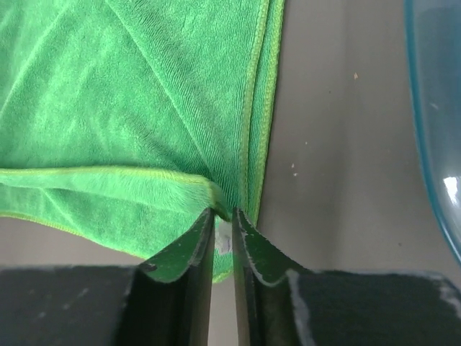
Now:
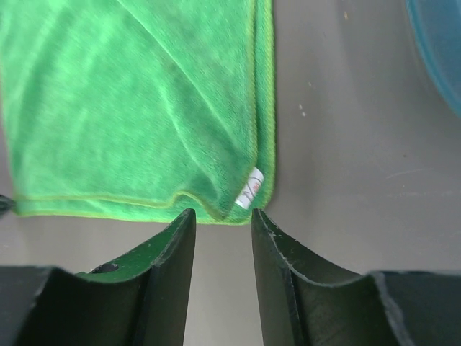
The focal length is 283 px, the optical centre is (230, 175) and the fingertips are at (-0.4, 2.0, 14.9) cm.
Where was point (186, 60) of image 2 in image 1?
[177, 95]
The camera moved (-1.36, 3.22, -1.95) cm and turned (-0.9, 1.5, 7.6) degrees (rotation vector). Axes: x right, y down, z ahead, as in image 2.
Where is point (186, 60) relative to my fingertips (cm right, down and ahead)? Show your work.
In image 1: (177, 95)
Lens distortion: small
Corrected for the turn = (177, 95) rotated by (0.9, -1.5, -7.6) degrees = (159, 98)
Disparity in y = 98 − 60 = 38 px
Pixels from centre = 98 − 175 = -77 px
Depth = (focal length × move down − pixels from centre × move ahead) ÷ disparity = (283 × 3.22 − (-77) × (-1.95)) ÷ 38 = (911.26 − 150.15) ÷ 38 = 761.11 ÷ 38 = 20.0 cm
Right of the camera = (x − centre x) × depth ÷ focal length = (186 − 230) × 20.0 ÷ 283 = -3.1 cm
Down from the camera = (y − centre y) × depth ÷ focal length = (60 − 175) × 20.0 ÷ 283 = -8.1 cm
Offset = (right, down, depth) − fingertips = (-3.1, -8.1, 20.0) − (-0.4, 2.0, 14.9) = (-2.7, -10.1, 5.1) cm
Between the fingers? no
